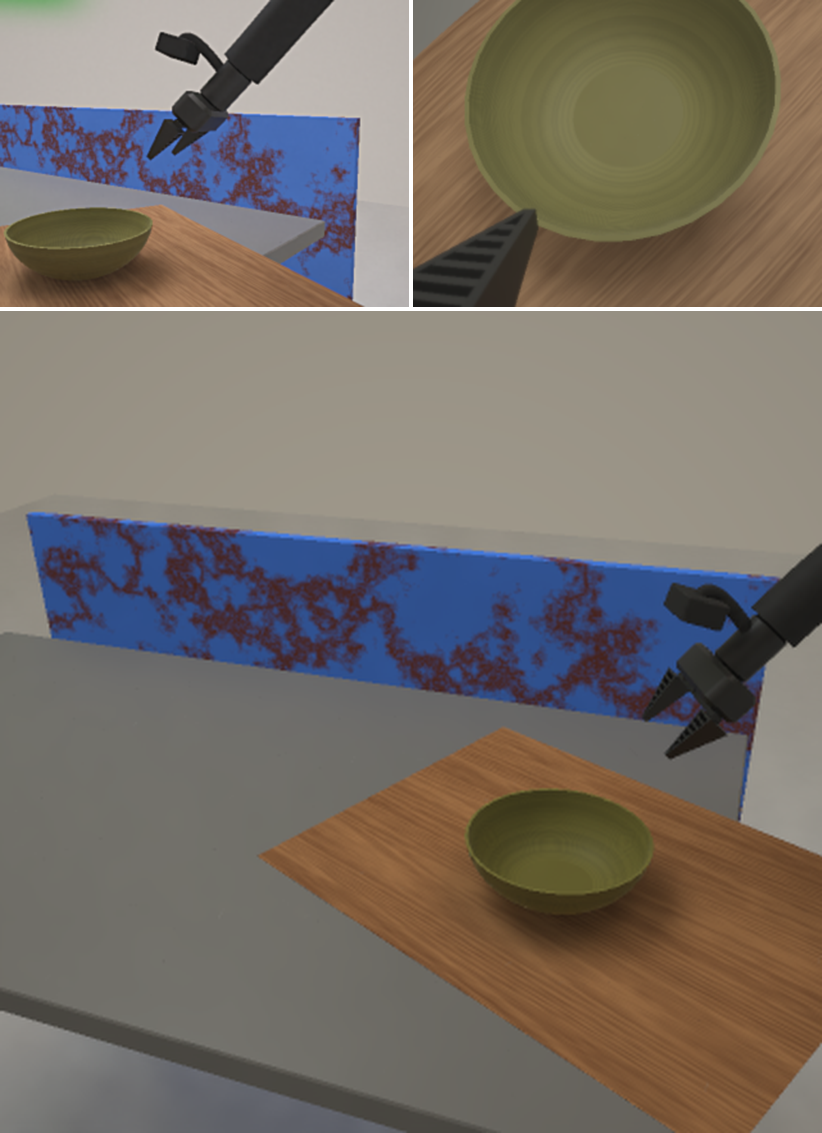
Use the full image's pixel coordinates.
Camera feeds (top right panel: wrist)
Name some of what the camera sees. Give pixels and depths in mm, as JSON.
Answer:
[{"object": "bowl", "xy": [623, 98], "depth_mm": 292}]

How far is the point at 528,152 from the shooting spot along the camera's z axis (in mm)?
272

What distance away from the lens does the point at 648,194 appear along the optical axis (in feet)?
0.851

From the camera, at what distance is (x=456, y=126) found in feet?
1.022

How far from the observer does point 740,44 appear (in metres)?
0.256
